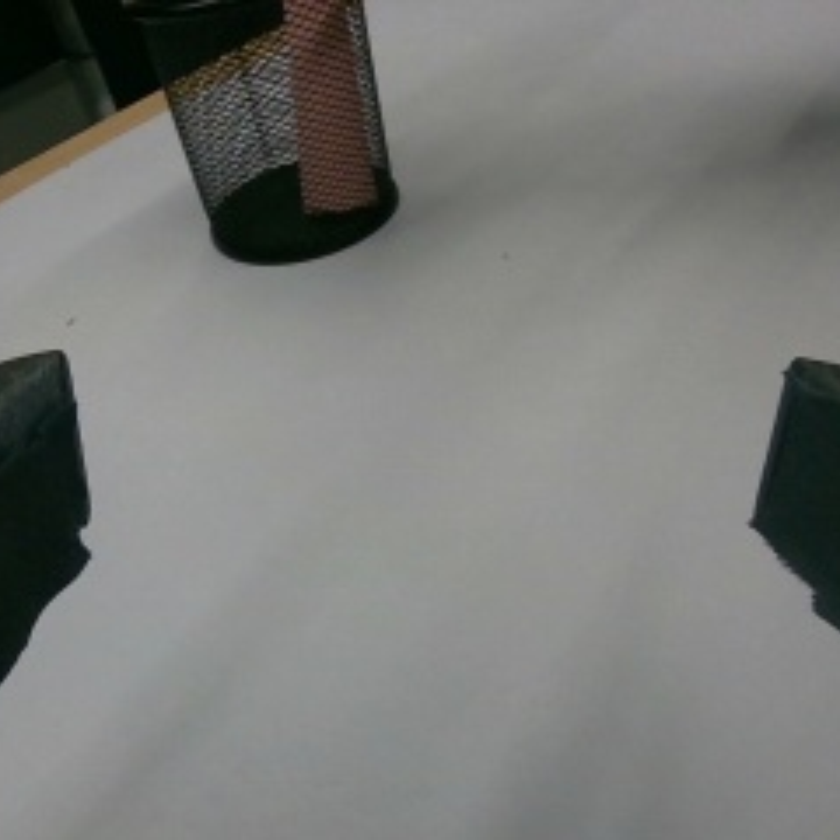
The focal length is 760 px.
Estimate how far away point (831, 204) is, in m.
0.272
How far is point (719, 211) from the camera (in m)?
0.281
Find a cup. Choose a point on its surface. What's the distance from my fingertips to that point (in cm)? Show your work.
Where the fingertips would meet: at (435, 433), depth ~ 11.2 cm
Cup: at (295, 134), depth ~ 28.5 cm
Forward = object depth - fingertip depth = 28.5 - 11.2 = 17.3 cm
Right of the fingertips ~ -3.7 cm
Down from the fingertips ~ -10.9 cm
Total distance = sqrt(forward**2 + right**2 + down**2) = sqrt(17.3**2 + (-3.7)**2 + (-10.9)**2) = 20.8 cm
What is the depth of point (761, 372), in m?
0.215
